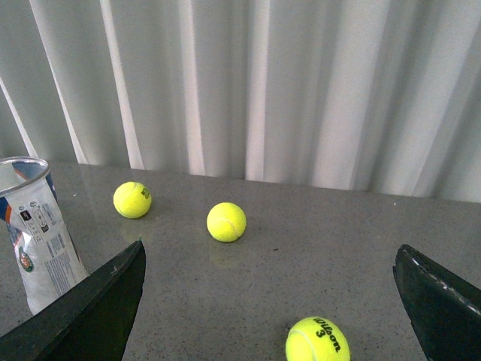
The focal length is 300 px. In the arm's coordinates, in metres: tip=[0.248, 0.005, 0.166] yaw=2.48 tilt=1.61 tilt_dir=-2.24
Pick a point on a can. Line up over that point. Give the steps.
Can: pixel (37, 241)
Where the gripper would land: below the picture
Gap right in the picture ≈ -0.220 m
Gap up in the picture ≈ 0.165 m
Picture right, in the arm's axes = (cos(yaw), sin(yaw)) = (cos(2.48), sin(2.48)) = (-0.789, 0.614)
Picture up, in the arm's axes = (-sin(yaw), cos(yaw)) = (-0.614, -0.789)
Move = gap right · picture right + gap up · picture up = -0.220 · (-0.789, 0.614) + 0.165 · (-0.614, -0.789) = (0.072, -0.265) m
Target = tip + move = (0.248, 0.005) + (0.072, -0.265) = (0.320, -0.260) m
Distance to move = √(0.072² + (-0.265)²) = 0.275 m
Lined up already (within 0.02 m)? 0.275 ≥ 0.02, so no
